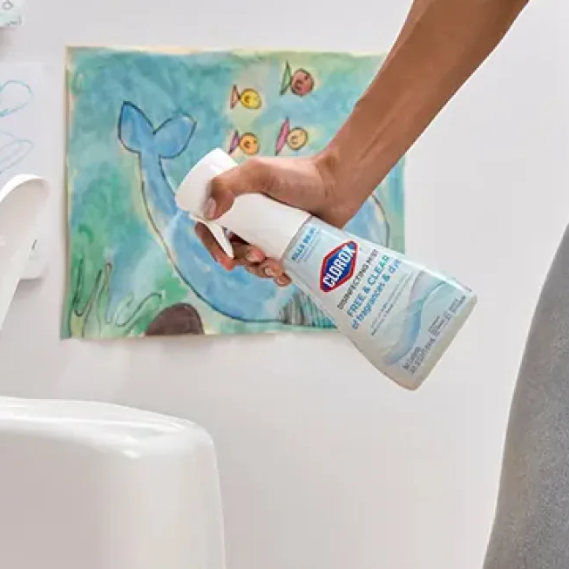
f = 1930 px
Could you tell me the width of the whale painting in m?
0.37 m.
